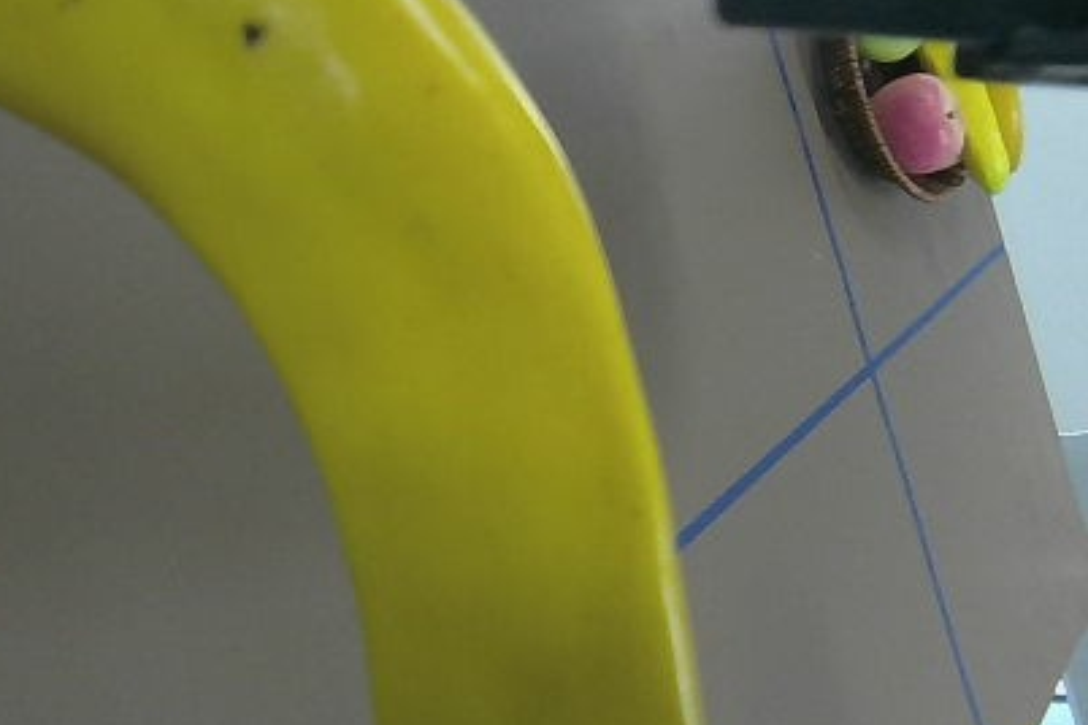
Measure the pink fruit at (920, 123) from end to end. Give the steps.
Physical size ~ 8.5 cm
Opposite edges: (899, 80), (944, 169)
Size in the image = sqrt((944 - 899)**2 + (169 - 80)**2) = 100 px
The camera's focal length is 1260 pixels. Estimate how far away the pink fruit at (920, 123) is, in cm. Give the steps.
Distance from the camera = focal length * physical size / size in the image = 1260 * 8.5 / 100 = 107.1 cm
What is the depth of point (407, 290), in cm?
11.8
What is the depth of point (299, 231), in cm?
12.0
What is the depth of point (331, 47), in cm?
11.7
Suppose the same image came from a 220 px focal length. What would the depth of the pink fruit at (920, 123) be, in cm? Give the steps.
Distance from the camera = focal length * physical size / size in the image = 220 * 8.5 / 100 = 18.7 cm
